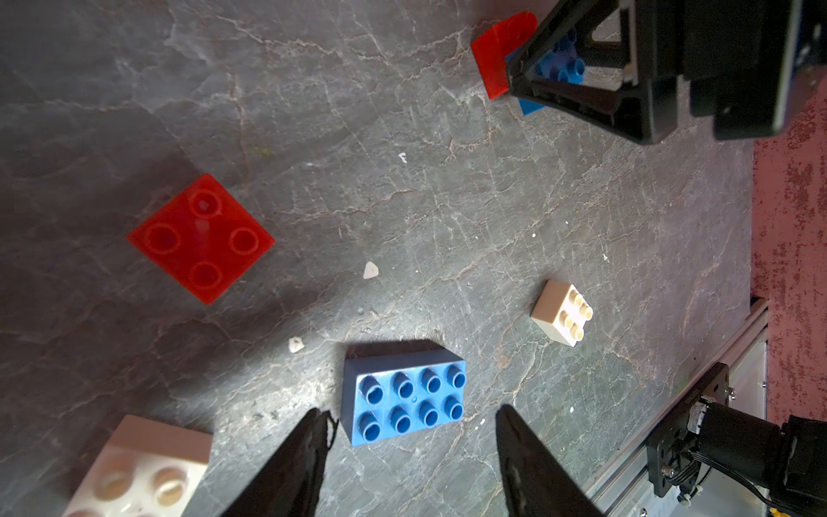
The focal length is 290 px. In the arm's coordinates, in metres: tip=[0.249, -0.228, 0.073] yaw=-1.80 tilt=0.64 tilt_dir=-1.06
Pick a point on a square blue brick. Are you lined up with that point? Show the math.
Square blue brick: pixel (403, 392)
Spot straight below the gripper: (361, 367)
Offset right in the picture ≈ 0.020 m
Offset up in the picture ≈ -0.014 m
Picture right, in the arm's axes = (cos(yaw), sin(yaw)) = (cos(-1.80), sin(-1.80)) = (-0.227, -0.974)
Picture up, in the arm's axes = (-sin(yaw), cos(yaw)) = (0.974, -0.227)
Move = offset right × picture right + offset up × picture up = 0.020 × (-0.227, -0.974) + (-0.014) × (0.974, -0.227) = (-0.018, -0.016) m
Goal = tip + move = (0.249, -0.228) + (-0.018, -0.016) = (0.231, -0.244) m
Distance to move = √((-0.018)² + (-0.016)²) = 0.024 m
Lined up (within 0.02 m)? 0.024 ≥ 0.02, so no
